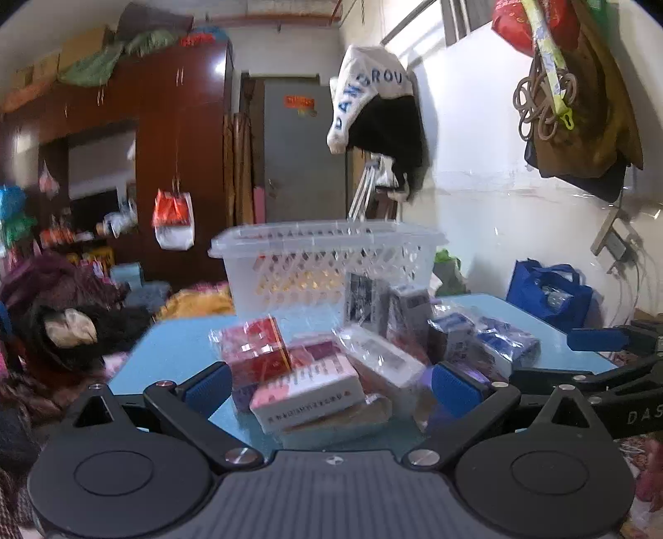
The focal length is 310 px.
What's the range from the camera to the red box @ x=257, y=348?
[1] 615mm [2] 372mm [3] 225mm [4] 1016mm
3
What's the range from the camera to the pink-and-white box @ x=307, y=394?
[1] 106mm [2] 329mm [3] 60mm [4] 187mm
4
What's the range from the camera to the white lattice basket @ x=327, y=265?
[1] 198mm [2] 342mm
2
What's the range from the camera to the spot at pixel x=164, y=183?
[1] 1110mm [2] 2127mm
2
What's the range from the camera to the spot at pixel x=361, y=251?
[1] 217mm [2] 343mm [3] 541mm
2
What's the range from the camera to the blue table @ x=174, y=344?
[1] 371mm [2] 180mm
1
Give me the direct distance from the red box @ x=257, y=348 to the pink-and-white box @ x=307, y=394.
[1] 59mm [2] 14mm [3] 123mm [4] 29mm
1
